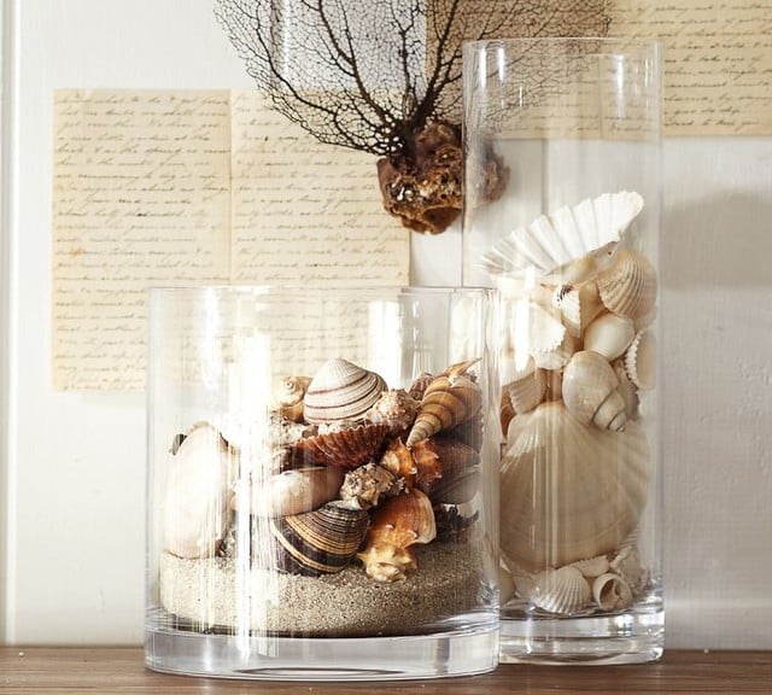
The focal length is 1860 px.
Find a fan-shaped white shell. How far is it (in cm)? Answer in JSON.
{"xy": [568, 488], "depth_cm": 115.9}
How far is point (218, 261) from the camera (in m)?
1.319
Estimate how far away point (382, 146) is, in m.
1.305
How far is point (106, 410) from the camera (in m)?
1.316
